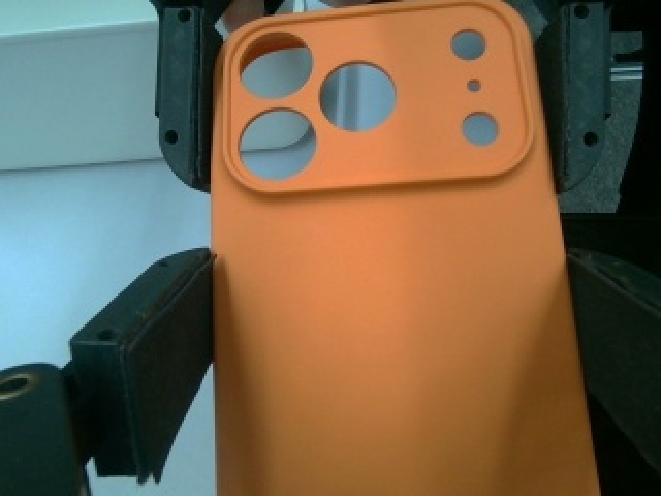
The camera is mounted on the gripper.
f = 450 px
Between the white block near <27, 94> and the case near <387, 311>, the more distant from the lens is the white block.
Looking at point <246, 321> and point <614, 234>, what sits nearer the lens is point <246, 321>.
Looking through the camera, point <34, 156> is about 11.0 in away.
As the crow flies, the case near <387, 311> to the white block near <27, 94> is 9.5 in.
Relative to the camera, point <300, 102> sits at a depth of 3.7 in.
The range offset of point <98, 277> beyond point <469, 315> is 6.3 in.
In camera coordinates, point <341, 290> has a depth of 3.5 in.
